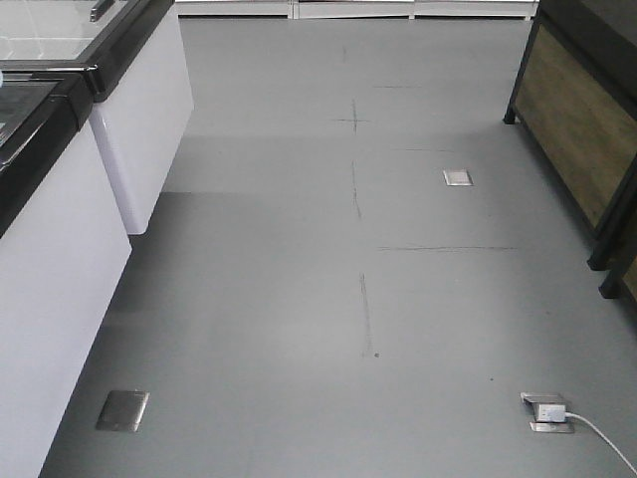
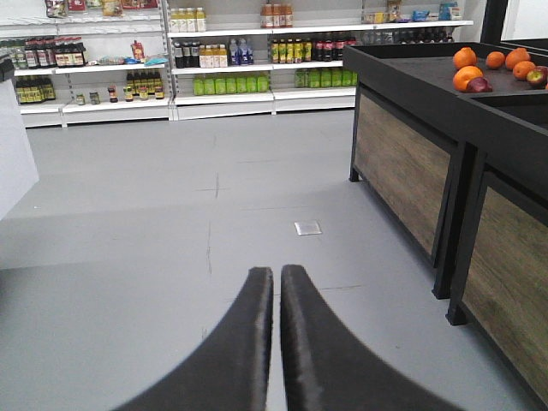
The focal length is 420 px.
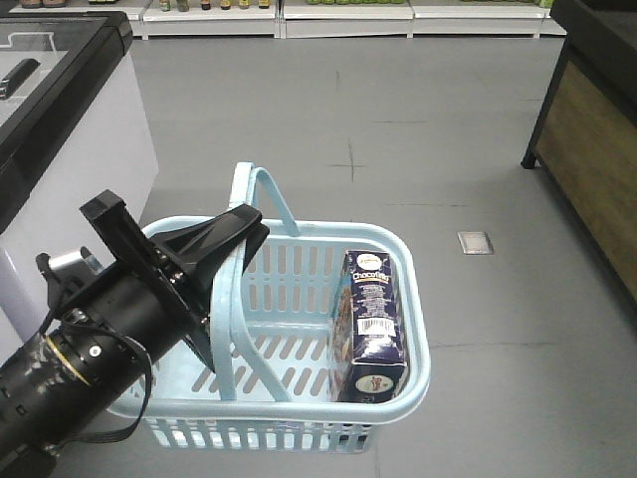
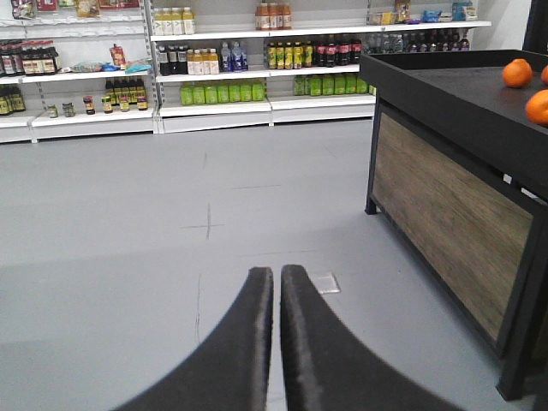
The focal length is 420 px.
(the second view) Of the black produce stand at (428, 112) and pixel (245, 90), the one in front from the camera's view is the black produce stand at (428, 112).
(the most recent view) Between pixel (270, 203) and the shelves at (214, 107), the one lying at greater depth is the shelves at (214, 107).
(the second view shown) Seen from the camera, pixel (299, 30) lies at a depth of 12.5 feet.
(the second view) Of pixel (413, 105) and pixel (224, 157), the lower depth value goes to pixel (413, 105).
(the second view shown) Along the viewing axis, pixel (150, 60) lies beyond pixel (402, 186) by 6.8 feet.
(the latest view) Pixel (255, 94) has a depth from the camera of 12.0 feet.
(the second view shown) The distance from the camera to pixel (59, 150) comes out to 10.6 feet.
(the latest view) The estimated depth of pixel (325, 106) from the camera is 11.7 feet.
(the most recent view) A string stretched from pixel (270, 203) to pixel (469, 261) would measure 3.9 feet.
